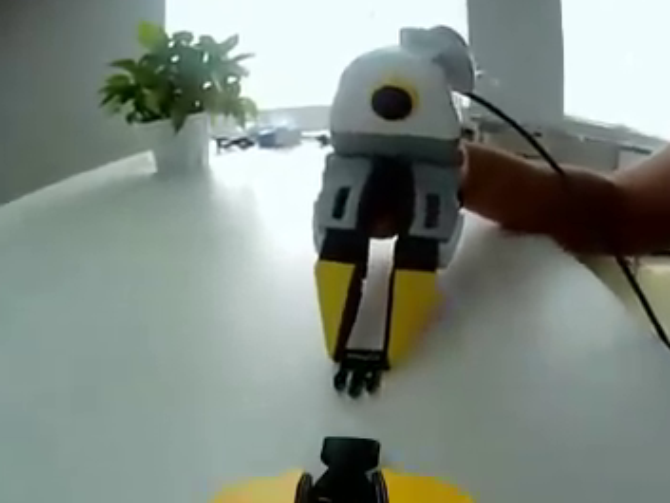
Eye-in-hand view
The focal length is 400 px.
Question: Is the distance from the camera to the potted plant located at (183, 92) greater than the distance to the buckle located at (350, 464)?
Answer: Yes.

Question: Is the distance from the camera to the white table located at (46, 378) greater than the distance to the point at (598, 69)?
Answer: No.

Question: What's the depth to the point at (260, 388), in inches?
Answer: 6.9 inches.

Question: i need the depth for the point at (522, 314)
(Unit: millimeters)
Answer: 227 millimeters.

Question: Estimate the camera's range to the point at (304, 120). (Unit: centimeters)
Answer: 218.9 centimeters.

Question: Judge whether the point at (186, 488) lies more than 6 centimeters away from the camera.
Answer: Yes.

